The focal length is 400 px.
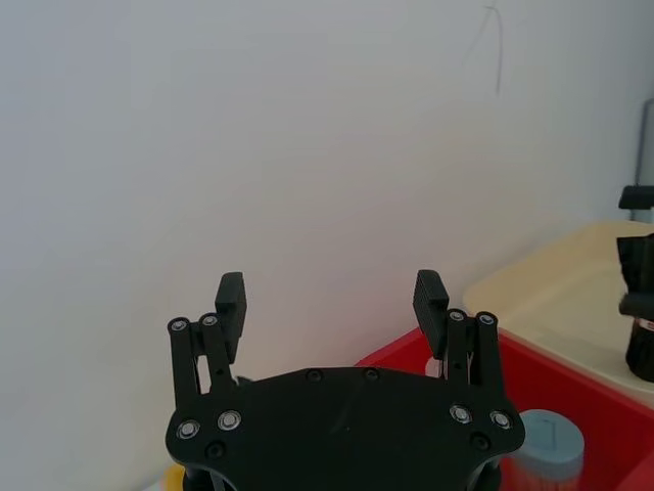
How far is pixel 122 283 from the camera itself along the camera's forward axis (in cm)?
37.7

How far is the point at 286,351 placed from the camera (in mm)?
488

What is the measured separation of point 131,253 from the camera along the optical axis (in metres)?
0.375

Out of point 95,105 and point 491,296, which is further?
point 491,296

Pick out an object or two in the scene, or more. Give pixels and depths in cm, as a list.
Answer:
- yellow bin (552, 297): 60.4 cm

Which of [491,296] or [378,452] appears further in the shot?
[491,296]

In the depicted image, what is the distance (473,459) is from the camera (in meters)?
0.091

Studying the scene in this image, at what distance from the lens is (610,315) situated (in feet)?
1.782

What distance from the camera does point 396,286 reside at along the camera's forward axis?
55.6cm

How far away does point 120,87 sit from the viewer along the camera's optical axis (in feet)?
1.113

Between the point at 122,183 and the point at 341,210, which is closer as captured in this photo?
the point at 122,183

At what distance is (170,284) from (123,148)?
5.29 inches

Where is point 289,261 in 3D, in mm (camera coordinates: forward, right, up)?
(462, -43, -13)

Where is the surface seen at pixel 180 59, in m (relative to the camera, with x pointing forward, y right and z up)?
(0.358, -0.132, 0.170)

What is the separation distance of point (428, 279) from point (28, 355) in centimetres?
36.6

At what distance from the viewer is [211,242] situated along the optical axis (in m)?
0.411

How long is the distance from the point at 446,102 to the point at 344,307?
0.977 feet

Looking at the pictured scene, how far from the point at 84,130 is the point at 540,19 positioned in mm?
615
